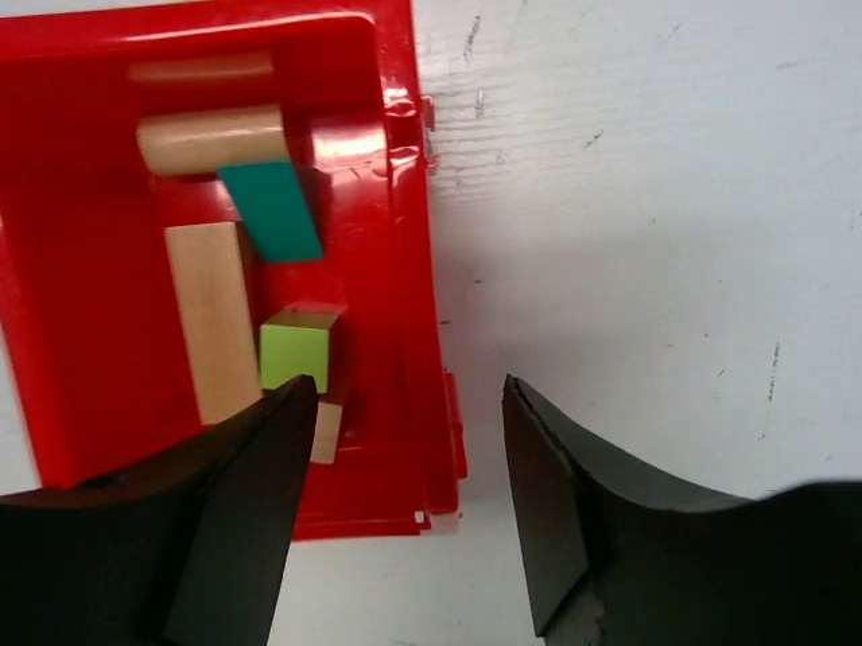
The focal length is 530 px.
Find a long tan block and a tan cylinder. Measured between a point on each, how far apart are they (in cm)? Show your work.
Long tan block: pixel (208, 255), depth ≈ 18.7 cm
Tan cylinder: pixel (193, 141), depth ≈ 17.6 cm
Gap in the image plane ≈ 3.7 cm
Depth gap = 18.7 - 17.6 = 1.1 cm
Total distance = sqrt(gap in the image plane^2 + depth gap^2) = sqrt(3.7^2 + 1.1^2) = 3.9 cm
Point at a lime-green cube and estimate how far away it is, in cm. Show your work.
Location: (294, 337)
Edges: (260, 347), (329, 354)
Span in pixels = sqrt((329 - 260)^2 + (354 - 347)^2) = 69 px
Real span ≈ 2.5 cm
Depth = focal length * real span / span in pixels = 530 * 2.5 / 69 = 19.2 cm
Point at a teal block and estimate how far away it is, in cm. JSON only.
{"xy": [264, 189], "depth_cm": 18.2}
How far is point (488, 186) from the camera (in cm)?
20.9
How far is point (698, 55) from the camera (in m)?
0.199
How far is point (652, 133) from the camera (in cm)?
20.5
